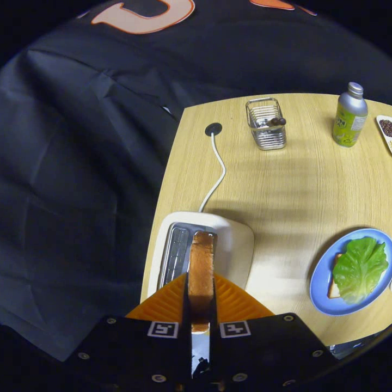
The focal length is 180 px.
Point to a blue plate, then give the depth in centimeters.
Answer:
[320, 283], 22.7 centimeters

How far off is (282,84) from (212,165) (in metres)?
0.416

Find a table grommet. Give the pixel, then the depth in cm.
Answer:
[213,129], 49.9 cm

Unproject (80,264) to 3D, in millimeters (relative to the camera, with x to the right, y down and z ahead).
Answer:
(-453, 297, 539)

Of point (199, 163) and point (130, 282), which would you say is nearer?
point (199, 163)

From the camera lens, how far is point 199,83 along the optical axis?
1.985ft

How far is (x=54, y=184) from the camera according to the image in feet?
1.664

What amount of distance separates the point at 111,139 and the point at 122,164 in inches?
5.76

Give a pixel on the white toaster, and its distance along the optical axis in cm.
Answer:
(237, 245), 22.2 cm

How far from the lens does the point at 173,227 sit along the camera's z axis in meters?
0.271

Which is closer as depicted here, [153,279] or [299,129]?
[153,279]

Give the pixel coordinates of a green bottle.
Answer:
(348, 115)

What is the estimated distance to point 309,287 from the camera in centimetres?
24.7

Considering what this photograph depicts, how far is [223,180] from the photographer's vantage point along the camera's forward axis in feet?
1.403

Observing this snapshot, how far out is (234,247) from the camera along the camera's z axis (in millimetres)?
213

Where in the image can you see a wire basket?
[262,125]

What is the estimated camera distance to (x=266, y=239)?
33.0cm

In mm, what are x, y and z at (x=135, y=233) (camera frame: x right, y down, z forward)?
(-285, 197, 784)

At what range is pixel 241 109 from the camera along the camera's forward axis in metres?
0.471

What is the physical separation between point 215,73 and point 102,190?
27.21 inches

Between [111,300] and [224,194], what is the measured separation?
71.2 cm

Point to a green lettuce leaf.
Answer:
[360,267]

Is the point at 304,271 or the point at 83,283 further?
the point at 83,283
